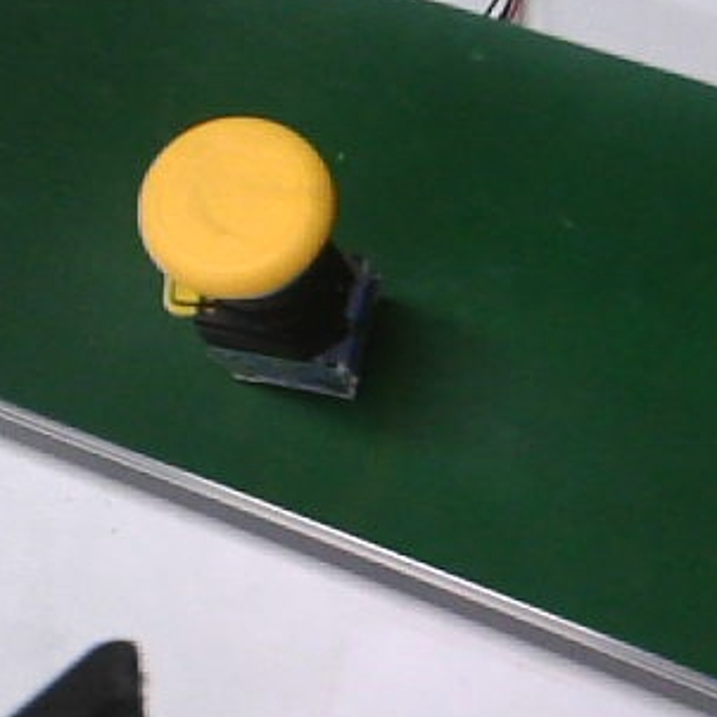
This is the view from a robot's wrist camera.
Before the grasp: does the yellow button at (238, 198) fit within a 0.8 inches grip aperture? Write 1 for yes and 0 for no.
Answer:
0
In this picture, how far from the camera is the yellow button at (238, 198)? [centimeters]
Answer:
It's about 21.7 centimeters away.
